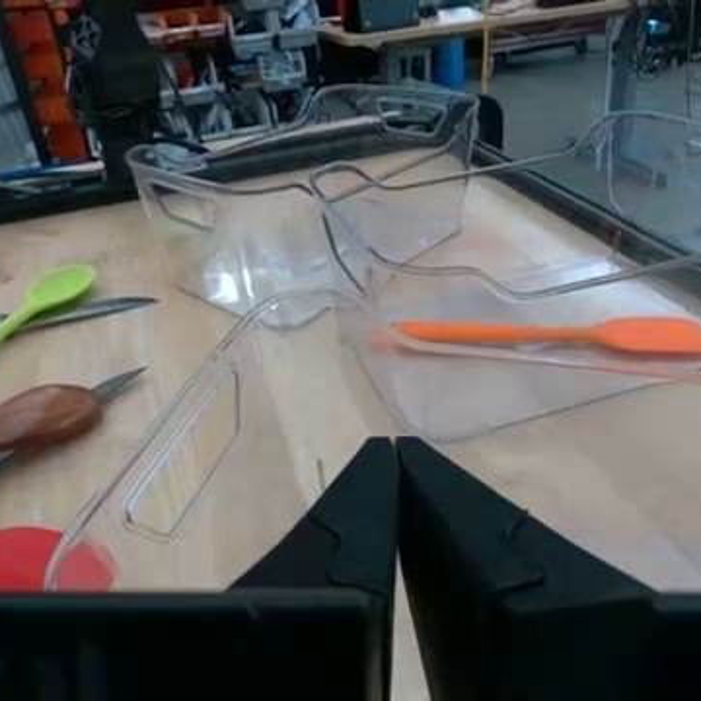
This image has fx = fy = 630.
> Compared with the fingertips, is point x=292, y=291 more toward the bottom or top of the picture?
Top.
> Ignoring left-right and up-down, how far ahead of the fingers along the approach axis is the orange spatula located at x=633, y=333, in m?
0.273m.
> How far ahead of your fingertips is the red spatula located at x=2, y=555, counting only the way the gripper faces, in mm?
134mm.
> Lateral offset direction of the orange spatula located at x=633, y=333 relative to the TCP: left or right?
Right.
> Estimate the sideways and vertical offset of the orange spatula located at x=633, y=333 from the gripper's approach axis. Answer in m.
Right by 0.179m and down by 0.068m.
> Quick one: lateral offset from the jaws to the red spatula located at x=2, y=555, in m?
Left by 0.156m.
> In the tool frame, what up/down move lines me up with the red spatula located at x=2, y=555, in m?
Down by 0.126m.
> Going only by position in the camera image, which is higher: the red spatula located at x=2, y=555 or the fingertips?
The fingertips.
